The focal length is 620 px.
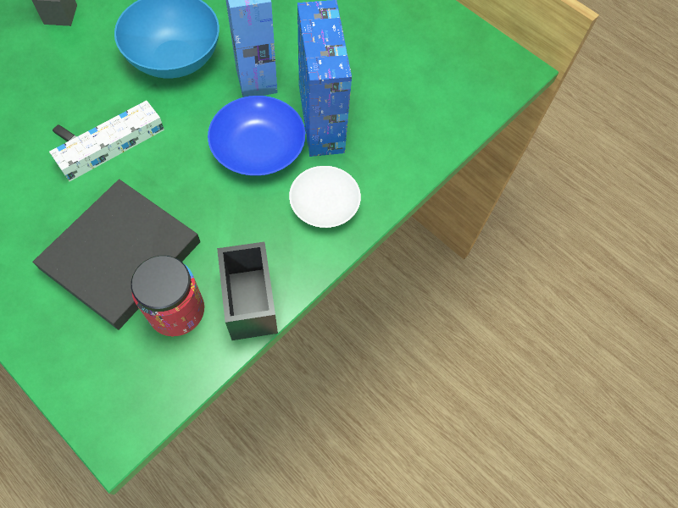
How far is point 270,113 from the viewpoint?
3.555 feet

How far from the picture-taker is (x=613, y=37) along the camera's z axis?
2344 mm

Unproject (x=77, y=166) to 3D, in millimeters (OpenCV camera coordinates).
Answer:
(-423, -142, 1009)

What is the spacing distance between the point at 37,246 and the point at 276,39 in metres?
0.57

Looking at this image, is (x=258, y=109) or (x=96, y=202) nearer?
(x=96, y=202)

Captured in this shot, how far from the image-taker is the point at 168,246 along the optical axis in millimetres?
951

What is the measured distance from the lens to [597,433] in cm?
171.4

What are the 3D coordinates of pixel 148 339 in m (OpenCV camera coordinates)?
(-0.280, 0.127, 0.918)

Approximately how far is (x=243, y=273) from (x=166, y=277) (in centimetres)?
15.4

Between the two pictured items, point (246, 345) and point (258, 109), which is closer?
point (246, 345)

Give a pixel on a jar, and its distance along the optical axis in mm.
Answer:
[168, 295], 827 mm

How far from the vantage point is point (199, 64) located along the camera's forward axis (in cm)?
107.8

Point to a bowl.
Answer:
[167, 35]

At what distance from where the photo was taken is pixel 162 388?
2.917ft

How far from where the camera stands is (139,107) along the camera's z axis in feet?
3.45

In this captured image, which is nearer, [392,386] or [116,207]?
[116,207]

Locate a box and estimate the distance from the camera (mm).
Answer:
(107, 140), 1020 mm

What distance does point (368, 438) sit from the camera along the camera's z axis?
66.16 inches

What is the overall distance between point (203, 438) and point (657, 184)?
1642mm

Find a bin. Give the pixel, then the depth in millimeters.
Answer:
(247, 291), 954 millimeters

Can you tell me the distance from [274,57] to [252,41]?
5.4cm
